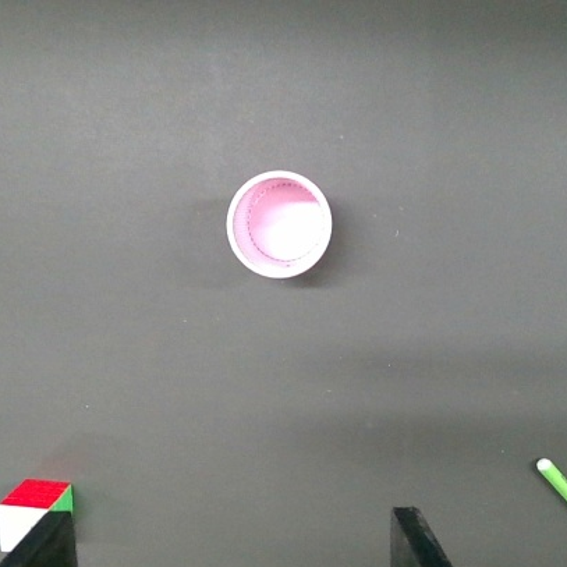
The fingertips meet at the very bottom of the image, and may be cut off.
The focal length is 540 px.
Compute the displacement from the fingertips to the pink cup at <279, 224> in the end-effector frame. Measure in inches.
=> 0.8 inches to the right, 5.7 inches up and 15.5 inches forward from the fingertips.
